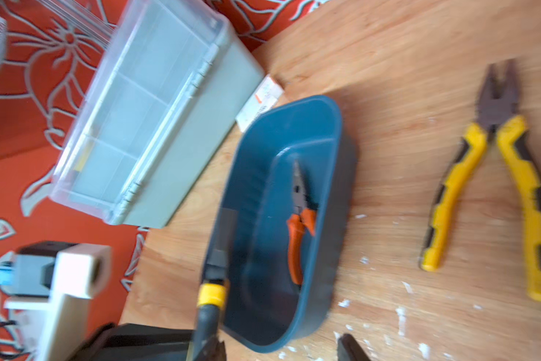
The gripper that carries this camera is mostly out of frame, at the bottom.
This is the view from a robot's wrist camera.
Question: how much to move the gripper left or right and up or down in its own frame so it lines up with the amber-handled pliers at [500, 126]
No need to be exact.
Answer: Move 17 cm to the right and 6 cm up.

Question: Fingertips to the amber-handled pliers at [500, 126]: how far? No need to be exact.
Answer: Looks like 22 cm.

